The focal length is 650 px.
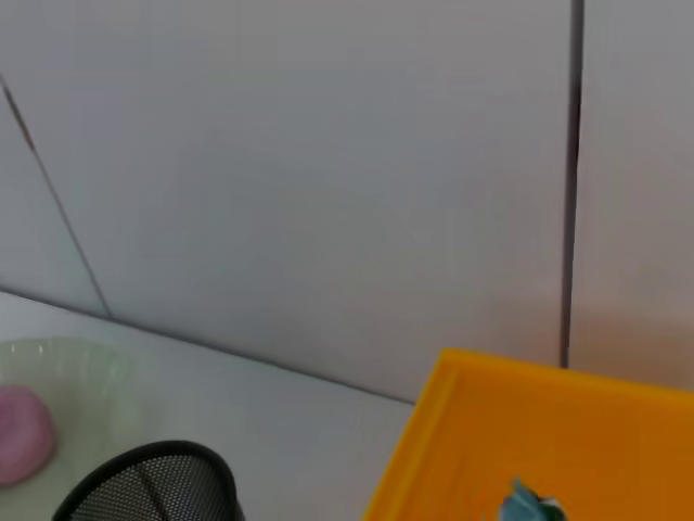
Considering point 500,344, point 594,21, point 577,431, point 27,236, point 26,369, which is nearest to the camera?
point 594,21

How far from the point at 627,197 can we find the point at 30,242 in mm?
502

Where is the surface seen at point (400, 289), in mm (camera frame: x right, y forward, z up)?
(28, 395, -16)

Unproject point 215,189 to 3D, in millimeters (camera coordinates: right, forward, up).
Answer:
(-90, 425, 47)

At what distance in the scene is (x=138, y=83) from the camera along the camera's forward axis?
40.3 cm

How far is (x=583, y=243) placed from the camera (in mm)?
317

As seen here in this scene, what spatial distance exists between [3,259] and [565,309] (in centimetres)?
53.3

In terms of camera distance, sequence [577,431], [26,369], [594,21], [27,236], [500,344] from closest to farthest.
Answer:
[594,21], [577,431], [500,344], [26,369], [27,236]

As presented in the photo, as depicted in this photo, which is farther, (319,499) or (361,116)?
(319,499)

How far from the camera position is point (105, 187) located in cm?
48.3

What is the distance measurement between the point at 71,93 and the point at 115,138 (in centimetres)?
4.0

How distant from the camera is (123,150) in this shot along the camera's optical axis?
44.9cm

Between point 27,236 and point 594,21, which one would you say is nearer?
point 594,21

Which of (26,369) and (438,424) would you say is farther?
(26,369)

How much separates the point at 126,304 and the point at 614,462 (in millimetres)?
411

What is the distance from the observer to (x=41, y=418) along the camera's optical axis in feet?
1.47

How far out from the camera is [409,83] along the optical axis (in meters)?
0.31

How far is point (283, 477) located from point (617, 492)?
0.20 meters

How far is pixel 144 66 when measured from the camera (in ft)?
1.29

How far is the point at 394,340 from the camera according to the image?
16.76 inches

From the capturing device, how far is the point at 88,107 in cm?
44.0

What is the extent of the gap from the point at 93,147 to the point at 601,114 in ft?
1.12

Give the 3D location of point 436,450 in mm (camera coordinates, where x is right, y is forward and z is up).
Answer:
(36, 293, -84)
